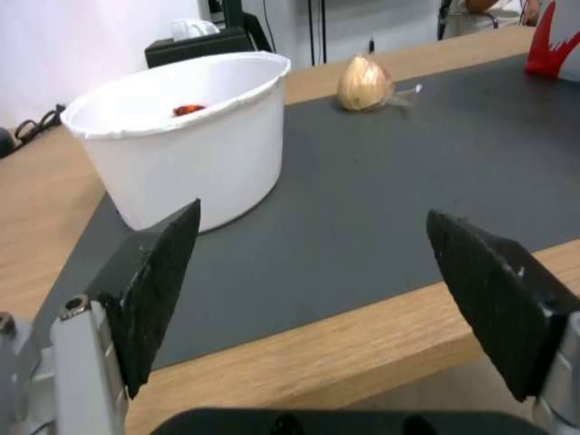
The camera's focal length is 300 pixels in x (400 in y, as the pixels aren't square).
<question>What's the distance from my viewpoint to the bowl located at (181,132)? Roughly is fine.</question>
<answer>22 cm.</answer>
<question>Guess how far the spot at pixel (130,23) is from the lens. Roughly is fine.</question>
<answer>64 cm.</answer>
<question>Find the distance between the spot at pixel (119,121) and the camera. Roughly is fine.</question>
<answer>34 cm.</answer>
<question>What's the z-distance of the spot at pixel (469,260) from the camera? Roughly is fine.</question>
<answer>9 cm.</answer>
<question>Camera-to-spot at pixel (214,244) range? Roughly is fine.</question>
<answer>27 cm.</answer>
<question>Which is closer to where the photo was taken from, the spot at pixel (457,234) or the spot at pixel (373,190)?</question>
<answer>The spot at pixel (457,234).</answer>
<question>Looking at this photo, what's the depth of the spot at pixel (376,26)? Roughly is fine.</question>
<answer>300 cm.</answer>
